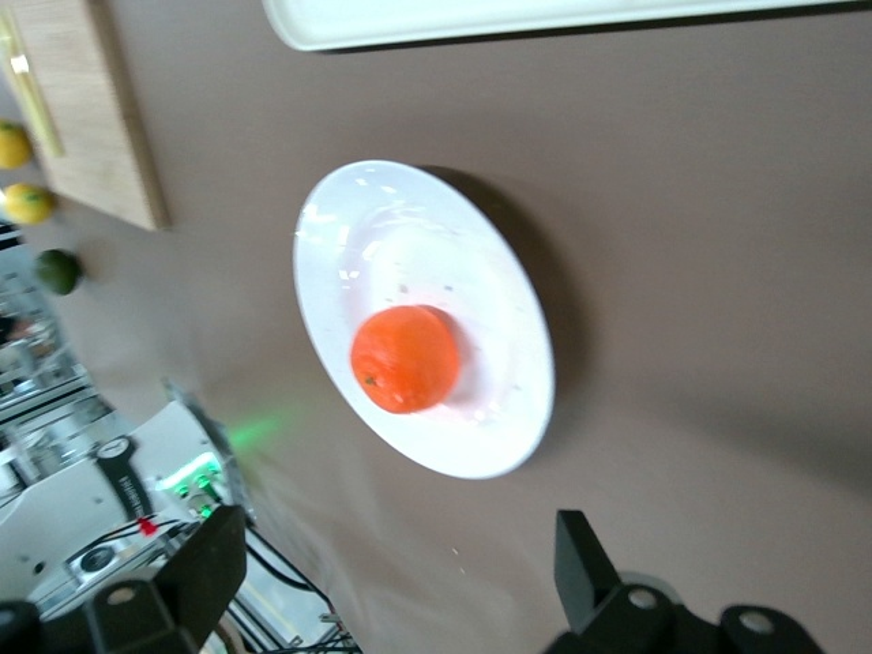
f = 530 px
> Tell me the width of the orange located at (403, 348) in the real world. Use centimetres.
Best guess: 7.0 cm.
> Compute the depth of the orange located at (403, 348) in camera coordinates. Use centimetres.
The depth is 32.4 cm.
